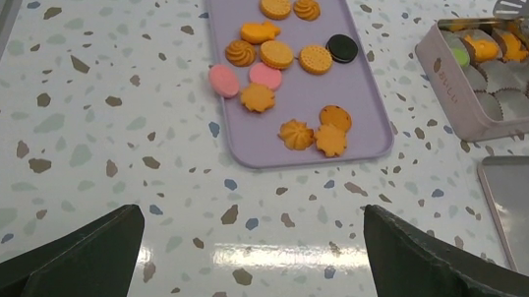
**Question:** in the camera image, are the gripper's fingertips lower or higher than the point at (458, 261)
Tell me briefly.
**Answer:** The gripper's fingertips are higher in the camera image.

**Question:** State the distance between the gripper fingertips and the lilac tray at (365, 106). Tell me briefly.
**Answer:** My estimate: 41.4 centimetres.

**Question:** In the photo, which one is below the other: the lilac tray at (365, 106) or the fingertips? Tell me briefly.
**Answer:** The fingertips appear below the lilac tray at (365, 106) in the photo.

